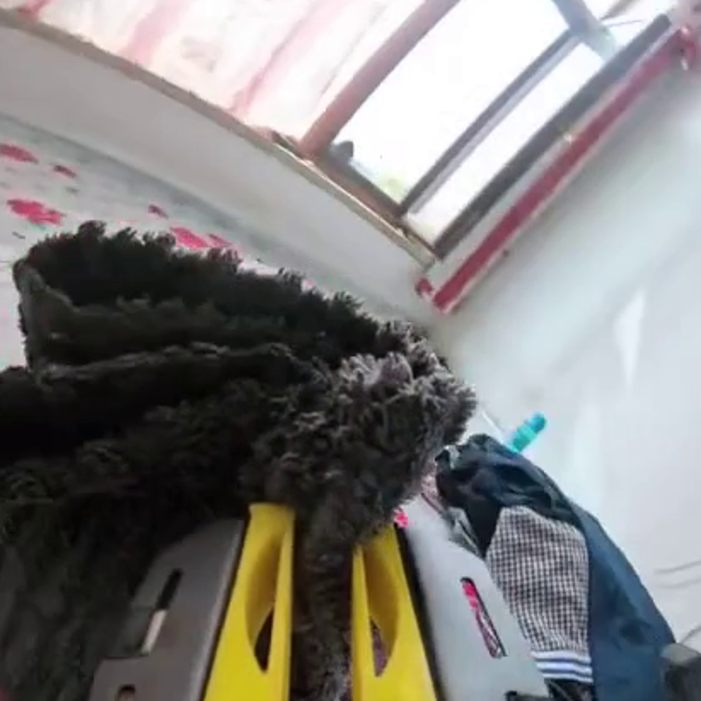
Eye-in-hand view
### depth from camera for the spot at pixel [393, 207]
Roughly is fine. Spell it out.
two hundred fifty-five centimetres

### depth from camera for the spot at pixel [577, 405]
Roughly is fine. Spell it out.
one hundred ninety-eight centimetres

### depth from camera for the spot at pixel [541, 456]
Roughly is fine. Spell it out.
two hundred one centimetres

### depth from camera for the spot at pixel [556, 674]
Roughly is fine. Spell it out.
sixty-four centimetres

